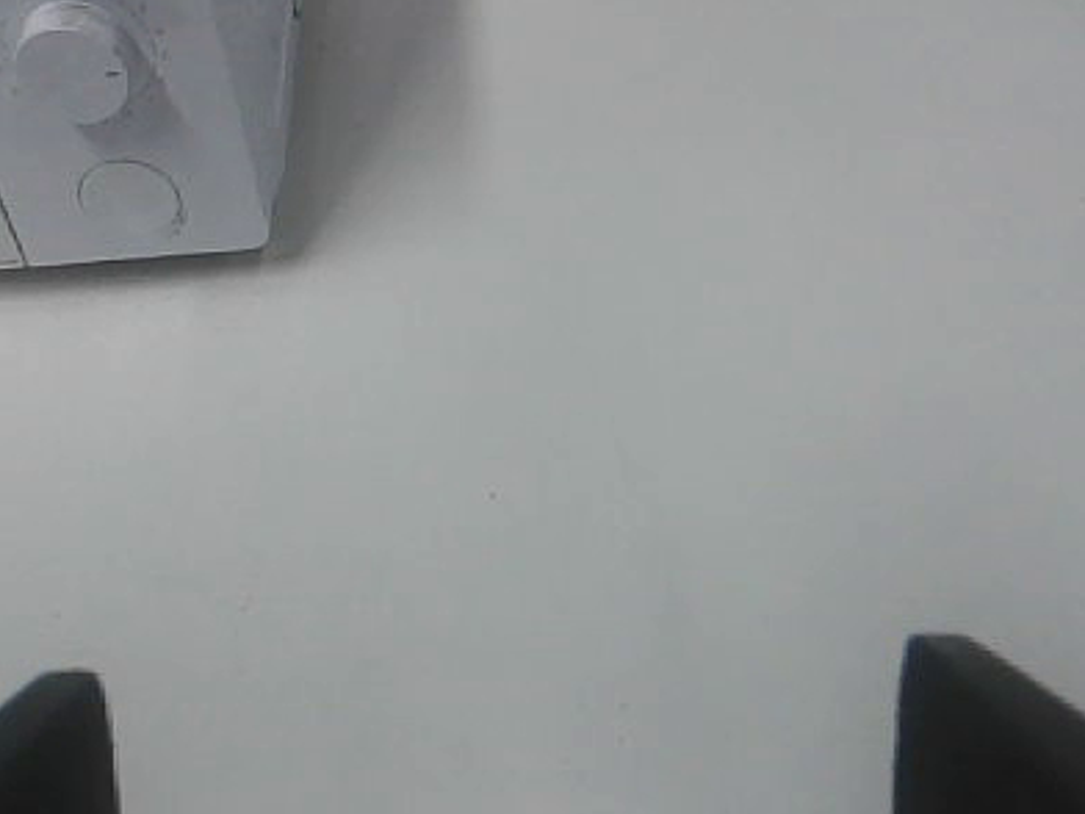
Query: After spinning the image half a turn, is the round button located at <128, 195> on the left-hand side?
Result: no
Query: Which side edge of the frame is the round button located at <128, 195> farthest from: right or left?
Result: right
